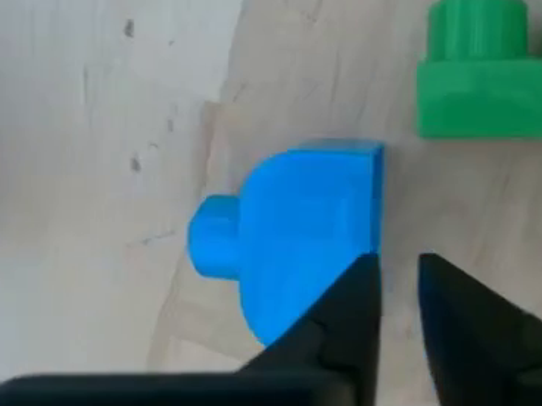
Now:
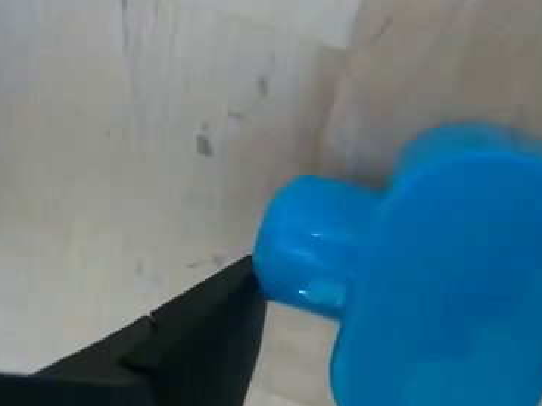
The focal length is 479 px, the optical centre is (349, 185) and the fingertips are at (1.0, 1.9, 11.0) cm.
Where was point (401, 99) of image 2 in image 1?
[255, 134]
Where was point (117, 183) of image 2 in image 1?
[81, 191]
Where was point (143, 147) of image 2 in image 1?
[97, 167]
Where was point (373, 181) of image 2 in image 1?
[241, 188]
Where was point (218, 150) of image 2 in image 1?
[144, 167]
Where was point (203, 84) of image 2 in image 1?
[134, 125]
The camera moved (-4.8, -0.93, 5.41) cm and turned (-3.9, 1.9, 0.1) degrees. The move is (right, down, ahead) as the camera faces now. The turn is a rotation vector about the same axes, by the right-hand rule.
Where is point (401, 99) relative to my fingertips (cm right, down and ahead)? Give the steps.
Same point in image 1: (255, 134)
Lens distortion: small
Without the rotation = (255, 134) rotated by (3.9, -1.9, -0.1) degrees = (237, 100)
Shift in x = 237 - 401 = -164 px
Pixels from centre = 237 - 349 = -112 px
Depth = (focal length × move right - pixels from centre × move ahead) / shift = (479 × (-4.8) - (-112) × 5.41) / (-164) = (-2299.2 - (-605.92)) / (-164) = -1693.28 / (-164) = 10.3 cm
Right of the camera = (x - centre x) × depth / focal length = (401 - 349) × 10.3 / 479 = 1.1 cm
Down from the camera = (y - centre y) × depth / focal length = (99 - 185) × 10.3 / 479 = -1.8 cm
Offset = (right, down, depth) - fingertips = (1.1, -1.8, 10.3) - (1.0, 1.9, 11.0) = (0.1, -3.7, -0.7) cm
Between the fingers? no
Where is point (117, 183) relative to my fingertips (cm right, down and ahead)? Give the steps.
Same point in image 1: (81, 191)
Lens distortion: small
Without the rotation = (81, 191) rotated by (3.9, -1.9, -0.1) degrees = (59, 159)
Shift in x = 59 - 117 = -58 px
Pixels from centre = 59 - 349 = -290 px
Depth = (focal length × move right - pixels from centre × move ahead) / shift = (479 × (-4.8) - (-290) × 5.41) / (-58) = (-2299.2 - (-1568.9)) / (-58) = -730.3 / (-58) = 12.6 cm
Right of the camera = (x - centre x) × depth / focal length = (117 - 349) × 12.6 / 479 = -6.1 cm
Down from the camera = (y - centre y) × depth / focal length = (183 - 185) × 12.6 / 479 = -0.1 cm
Offset = (right, down, depth) - fingertips = (-6.1, -0.1, 12.6) - (1.0, 1.9, 11.0) = (-7.1, -2.0, 1.6) cm
Between the fingers? no
